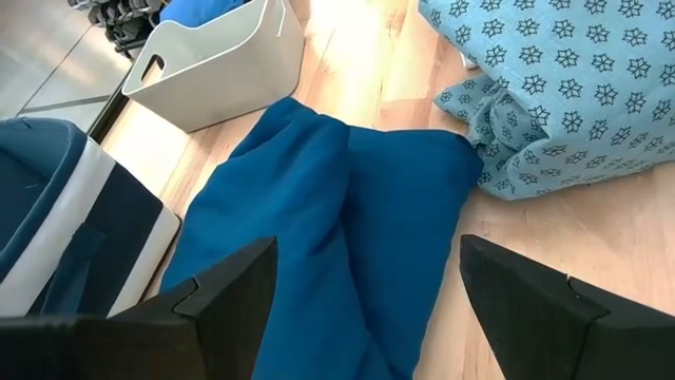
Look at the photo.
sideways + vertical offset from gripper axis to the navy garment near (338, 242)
left: 12 millimetres, down: 31 millimetres
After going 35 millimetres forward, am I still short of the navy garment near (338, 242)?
yes
